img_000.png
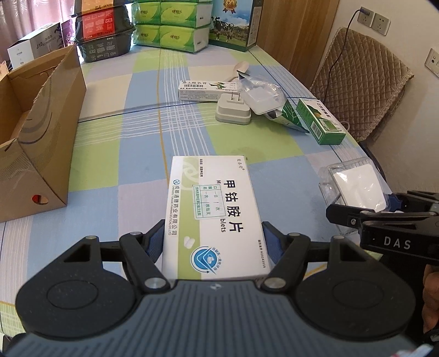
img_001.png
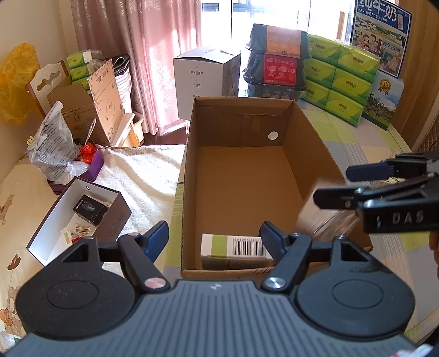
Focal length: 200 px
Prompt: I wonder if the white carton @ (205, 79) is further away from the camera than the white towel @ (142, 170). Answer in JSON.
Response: {"estimate": false}

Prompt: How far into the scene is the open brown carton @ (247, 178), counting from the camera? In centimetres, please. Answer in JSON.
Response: {"estimate_cm": 41.0}

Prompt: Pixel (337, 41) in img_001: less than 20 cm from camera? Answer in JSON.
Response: {"estimate": false}

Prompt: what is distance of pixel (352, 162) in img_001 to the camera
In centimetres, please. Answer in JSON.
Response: {"estimate_cm": 44.7}

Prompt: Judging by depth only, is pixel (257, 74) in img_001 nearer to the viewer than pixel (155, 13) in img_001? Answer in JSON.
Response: {"estimate": true}

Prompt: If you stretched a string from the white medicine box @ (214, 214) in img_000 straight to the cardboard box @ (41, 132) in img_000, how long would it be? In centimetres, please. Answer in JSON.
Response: {"estimate_cm": 22.3}

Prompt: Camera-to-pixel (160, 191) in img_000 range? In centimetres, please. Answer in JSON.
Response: {"estimate_cm": 25.6}

